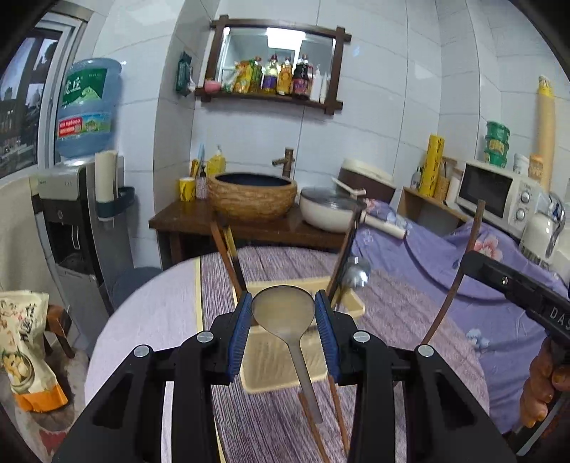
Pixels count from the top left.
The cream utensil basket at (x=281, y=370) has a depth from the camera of 24.3 centimetres.
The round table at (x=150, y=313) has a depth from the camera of 34.4 centimetres.
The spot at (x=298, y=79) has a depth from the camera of 82.9 centimetres.
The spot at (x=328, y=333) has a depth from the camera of 8.5 centimetres.
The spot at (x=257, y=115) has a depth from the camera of 100.2 centimetres.
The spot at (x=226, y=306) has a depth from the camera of 41.1 centimetres.
